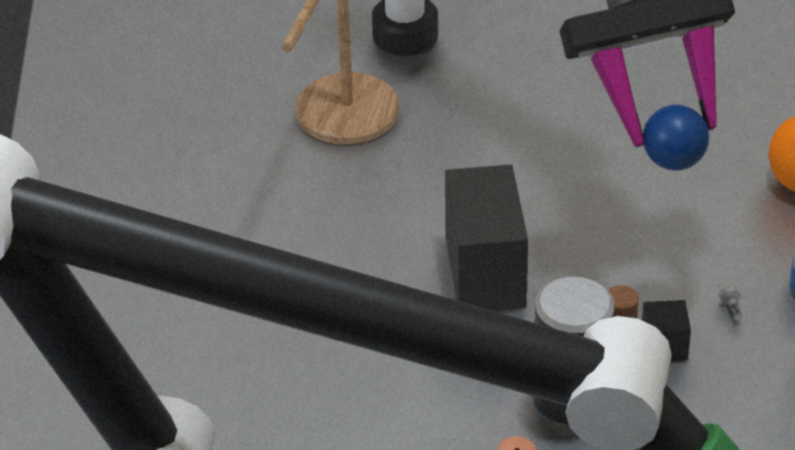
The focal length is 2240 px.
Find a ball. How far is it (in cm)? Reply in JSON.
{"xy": [676, 137], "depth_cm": 188.7}
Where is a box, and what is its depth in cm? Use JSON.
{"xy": [487, 237], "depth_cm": 198.3}
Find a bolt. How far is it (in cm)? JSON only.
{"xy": [731, 300], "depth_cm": 202.0}
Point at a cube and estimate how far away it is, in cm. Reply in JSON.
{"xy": [670, 324], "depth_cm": 196.5}
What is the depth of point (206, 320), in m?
2.034
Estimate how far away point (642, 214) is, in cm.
212.8
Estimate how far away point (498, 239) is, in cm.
198.1
